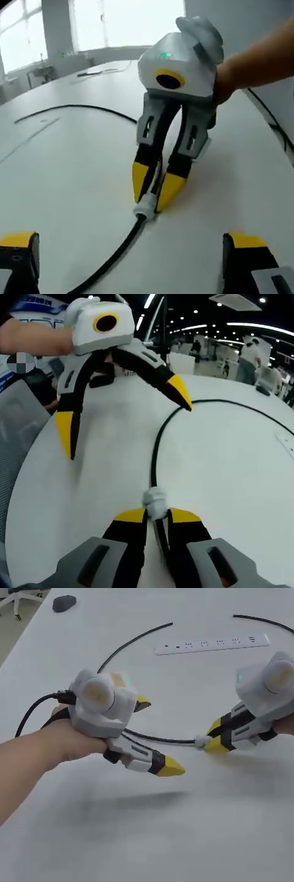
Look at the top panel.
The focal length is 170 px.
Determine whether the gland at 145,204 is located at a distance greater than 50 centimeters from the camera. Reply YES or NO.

NO

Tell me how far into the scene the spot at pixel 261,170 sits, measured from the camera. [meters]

0.248 meters

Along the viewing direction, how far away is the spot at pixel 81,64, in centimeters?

237.9 centimeters

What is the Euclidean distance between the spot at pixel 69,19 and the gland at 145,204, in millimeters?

3119 millimeters

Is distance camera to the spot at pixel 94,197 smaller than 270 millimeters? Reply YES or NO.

YES

